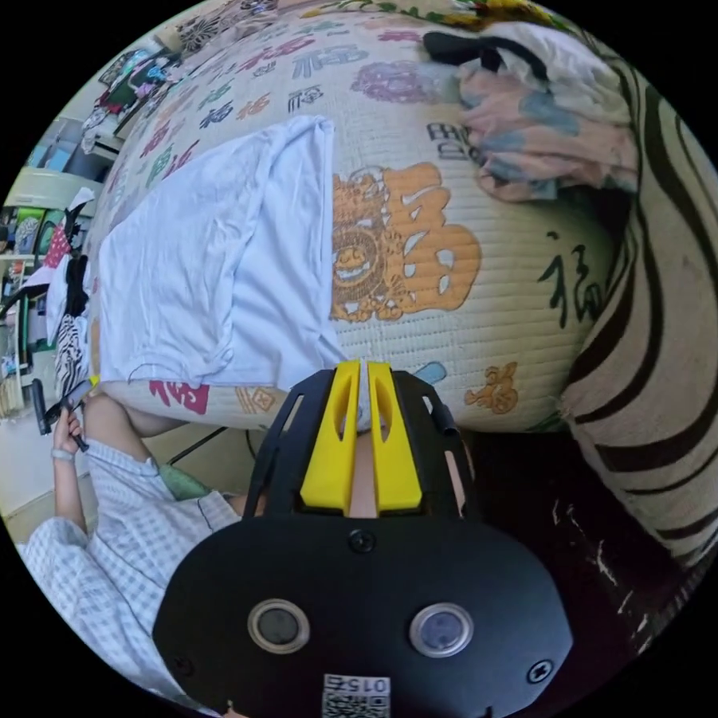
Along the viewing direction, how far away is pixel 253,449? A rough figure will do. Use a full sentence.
Pixel 253,449 lies at roughly 83 cm from the camera.
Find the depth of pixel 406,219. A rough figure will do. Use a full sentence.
From where the picture was taken, pixel 406,219 is about 19 cm away.
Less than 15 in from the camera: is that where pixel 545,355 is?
Yes
